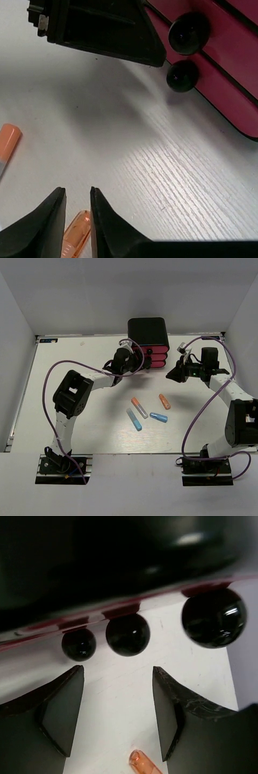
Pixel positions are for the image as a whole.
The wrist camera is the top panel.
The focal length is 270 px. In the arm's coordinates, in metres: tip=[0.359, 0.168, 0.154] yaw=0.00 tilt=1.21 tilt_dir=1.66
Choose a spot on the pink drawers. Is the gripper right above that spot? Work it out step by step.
Pink drawers: pixel (242, 76)
Where the gripper would land: (114, 220)
Gap right in the picture ≈ 0.113 m
Gap up in the picture ≈ 0.098 m
Picture right, in the arm's axes = (cos(yaw), sin(yaw)) = (cos(0.00), sin(0.00)) = (1.000, 0.000)
Picture up, in the arm's axes = (-sin(yaw), cos(yaw)) = (0.000, 1.000)
Move = gap right * picture right + gap up * picture up = 0.113 * (1.000, 0.000) + 0.098 * (0.000, 1.000) = (0.113, 0.098) m
New position = tip + move = (0.359, 0.168) + (0.113, 0.098) = (0.472, 0.266) m
Distance to move = sqrt(0.113^2 + 0.098^2) = 0.150 m
Lined up (within 0.02 m)? 0.150 >= 0.02, so no
